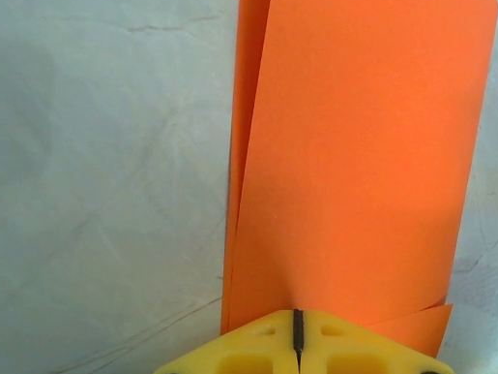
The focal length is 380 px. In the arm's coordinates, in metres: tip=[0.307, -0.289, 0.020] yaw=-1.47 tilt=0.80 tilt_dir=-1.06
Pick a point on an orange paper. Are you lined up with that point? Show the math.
Orange paper: pixel (365, 48)
Where the gripper would land if lowered vertically: (293, 328)
Offset right in the picture ≈ 0.021 m
Offset up in the picture ≈ 0.068 m
Picture right, in the arm's axes = (cos(yaw), sin(yaw)) = (cos(-1.47), sin(-1.47)) = (0.101, -0.995)
Picture up, in the arm's axes = (-sin(yaw), cos(yaw)) = (0.995, 0.101)
Move = offset right * picture right + offset up * picture up = 0.021 * (0.101, -0.995) + 0.068 * (0.995, 0.101) = (0.070, -0.014) m
Goal = tip + move = (0.307, -0.289) + (0.070, -0.014) = (0.377, -0.303) m
Length of the move = sqrt(0.070^2 + (-0.014)^2) = 0.071 m
Lined up (within 0.02 m)? 0.071 >= 0.02, so no
